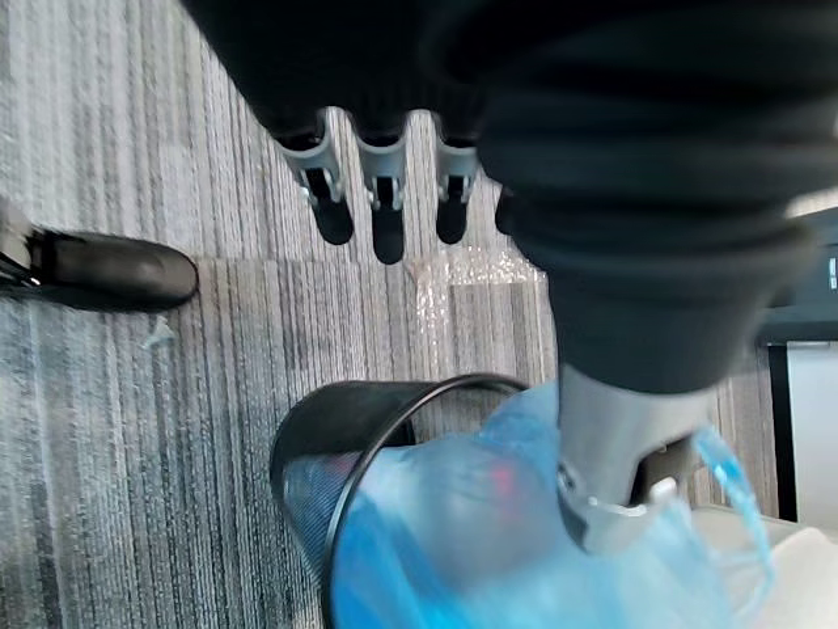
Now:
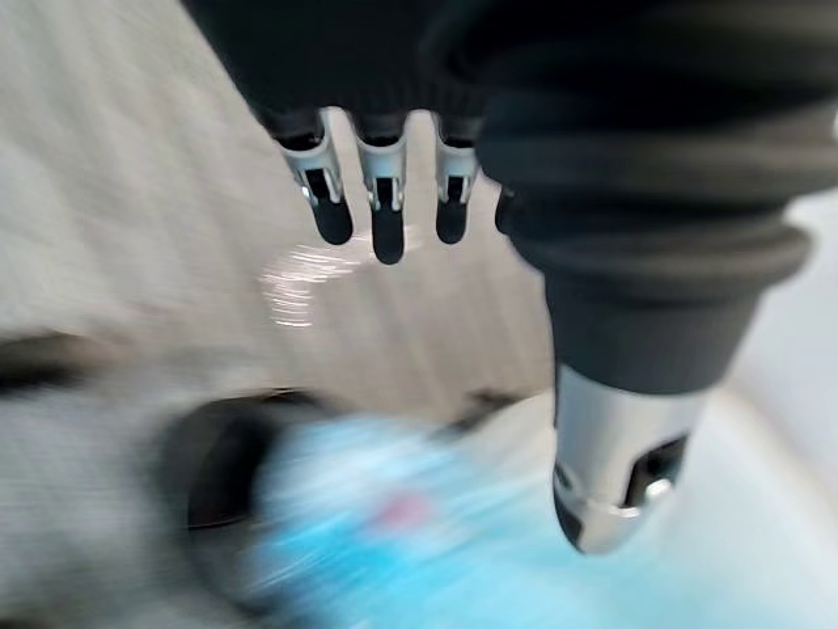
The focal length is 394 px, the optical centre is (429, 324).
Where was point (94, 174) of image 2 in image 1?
hidden
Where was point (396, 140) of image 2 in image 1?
on the gripper
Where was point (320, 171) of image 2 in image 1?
on the gripper
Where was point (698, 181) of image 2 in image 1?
on the gripper
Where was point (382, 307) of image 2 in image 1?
[510, 344]
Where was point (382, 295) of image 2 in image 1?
[514, 330]
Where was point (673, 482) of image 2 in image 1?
on the gripper
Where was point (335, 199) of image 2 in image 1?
on the gripper
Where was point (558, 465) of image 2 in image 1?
on the gripper
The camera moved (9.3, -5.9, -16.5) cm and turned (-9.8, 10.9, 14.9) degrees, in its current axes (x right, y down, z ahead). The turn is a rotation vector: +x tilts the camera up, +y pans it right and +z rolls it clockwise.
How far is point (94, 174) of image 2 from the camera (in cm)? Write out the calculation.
Same point in image 1: hidden, so can't triangulate
Depth ≈ 49.8 cm
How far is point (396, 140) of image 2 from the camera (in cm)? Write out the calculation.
Same point in image 1: it moves with the camera, so can't triangulate
Depth ≈ 12.7 cm
